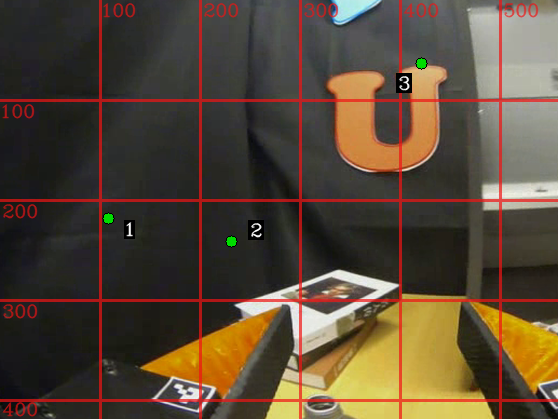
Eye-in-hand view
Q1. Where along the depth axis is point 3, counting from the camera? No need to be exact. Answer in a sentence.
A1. The distance from the camera to point 3 is 72cm.

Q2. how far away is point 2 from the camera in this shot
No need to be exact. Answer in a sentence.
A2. The photo places point 2 at a depth of 95cm.

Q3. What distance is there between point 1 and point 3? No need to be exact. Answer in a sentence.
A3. Between point 1 and point 3, the distance is 89cm.

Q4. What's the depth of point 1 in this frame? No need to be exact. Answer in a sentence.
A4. The estimated depth of point 1 from the camera is 80cm.

